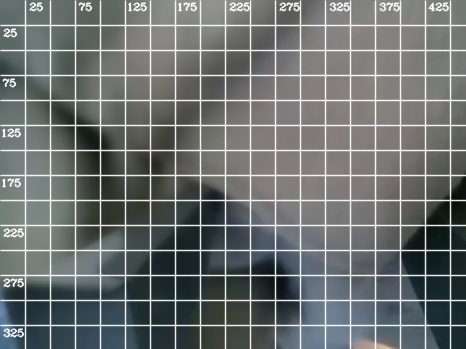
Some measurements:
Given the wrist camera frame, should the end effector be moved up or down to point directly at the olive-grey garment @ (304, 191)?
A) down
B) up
B) up
